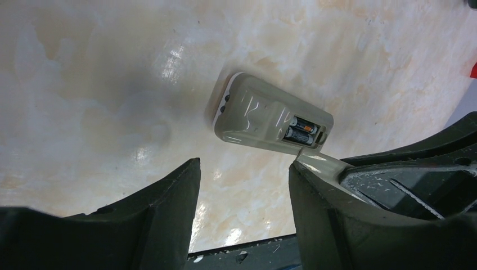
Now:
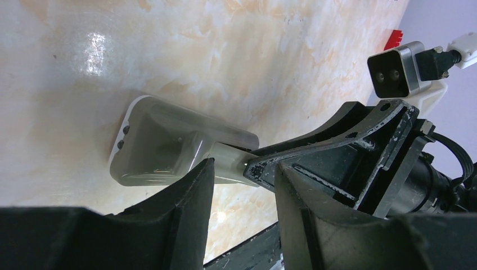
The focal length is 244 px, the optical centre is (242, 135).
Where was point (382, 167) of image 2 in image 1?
moved
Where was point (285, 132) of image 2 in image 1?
[351, 132]
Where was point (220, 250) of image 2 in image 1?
[273, 233]
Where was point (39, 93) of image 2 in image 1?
[184, 46]
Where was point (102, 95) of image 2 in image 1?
[219, 57]
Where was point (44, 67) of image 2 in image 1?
[191, 28]
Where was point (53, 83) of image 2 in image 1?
[193, 41]
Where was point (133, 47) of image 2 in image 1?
[246, 23]
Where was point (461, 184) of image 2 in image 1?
moved
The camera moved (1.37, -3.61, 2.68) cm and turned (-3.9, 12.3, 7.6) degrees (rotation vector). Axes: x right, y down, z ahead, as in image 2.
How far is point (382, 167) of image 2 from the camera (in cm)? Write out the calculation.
Match in image 1: it moved, so can't triangulate
Depth ~ 16.5 cm
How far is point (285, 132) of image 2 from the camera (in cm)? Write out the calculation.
Match in image 1: (351, 132)
Lens distortion: small
Corrected for the turn = (351, 132) rotated by (3.9, -12.3, -7.6) degrees = (291, 106)
Disparity in y = 106 - 132 = -26 px
Pixels from centre = 106 - 135 = -29 px
Depth = (focal length * move down - pixels from centre * move ahead) / disparity = (244 * (-3.61) - (-29) * 2.68) / (-26) = (-880.84 - (-77.72)) / (-26) = -803.12 / (-26) = 30.9 cm
